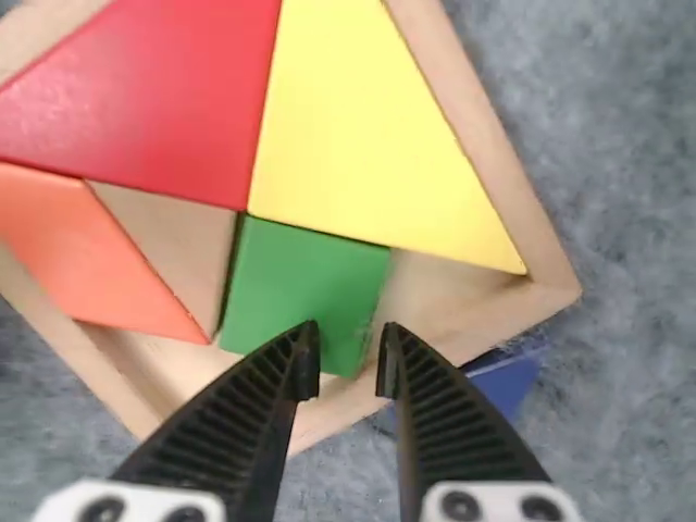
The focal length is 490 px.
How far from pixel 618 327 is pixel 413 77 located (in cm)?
8.9

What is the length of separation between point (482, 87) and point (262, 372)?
0.080m

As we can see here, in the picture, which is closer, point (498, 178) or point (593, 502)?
point (498, 178)

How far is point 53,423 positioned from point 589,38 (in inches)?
6.90

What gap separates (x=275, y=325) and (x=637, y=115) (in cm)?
10.3

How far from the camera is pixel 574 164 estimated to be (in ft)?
0.405

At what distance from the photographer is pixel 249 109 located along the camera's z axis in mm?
109

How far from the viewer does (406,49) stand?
0.107 m

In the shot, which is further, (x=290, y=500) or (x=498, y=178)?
(x=290, y=500)

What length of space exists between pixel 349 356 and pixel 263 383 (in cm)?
3.1

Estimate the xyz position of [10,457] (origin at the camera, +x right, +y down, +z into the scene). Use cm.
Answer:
(-10.4, 5.8, 14.5)

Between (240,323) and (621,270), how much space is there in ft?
0.333

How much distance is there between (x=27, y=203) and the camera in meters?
0.115

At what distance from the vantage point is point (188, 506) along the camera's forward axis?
7.3cm

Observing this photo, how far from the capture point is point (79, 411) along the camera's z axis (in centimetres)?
14.1

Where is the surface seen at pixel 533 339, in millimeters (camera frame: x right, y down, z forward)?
(48, 22, 135)

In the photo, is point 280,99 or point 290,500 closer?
point 280,99

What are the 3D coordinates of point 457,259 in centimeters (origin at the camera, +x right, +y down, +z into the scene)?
(2.4, -0.1, 12.2)

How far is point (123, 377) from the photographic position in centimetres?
13.0

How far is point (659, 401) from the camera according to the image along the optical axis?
0.145 m

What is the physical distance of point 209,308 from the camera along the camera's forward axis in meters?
0.124
